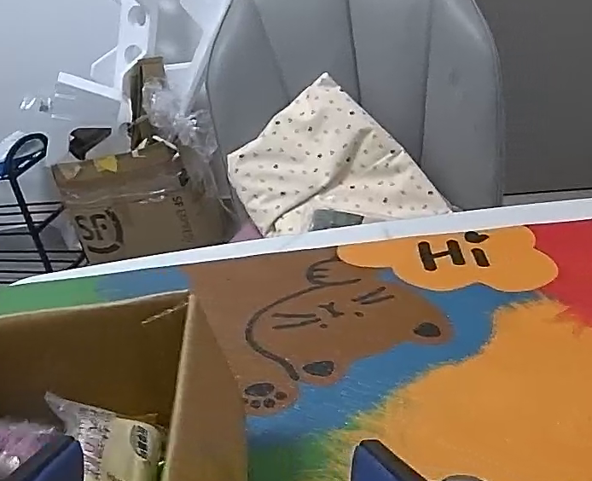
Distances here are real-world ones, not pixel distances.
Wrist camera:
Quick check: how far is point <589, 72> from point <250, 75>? 1.307 m
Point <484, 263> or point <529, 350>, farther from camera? point <484, 263>
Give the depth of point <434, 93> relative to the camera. 0.980 m
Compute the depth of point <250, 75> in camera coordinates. 1.025 m
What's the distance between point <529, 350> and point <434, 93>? 0.686 m
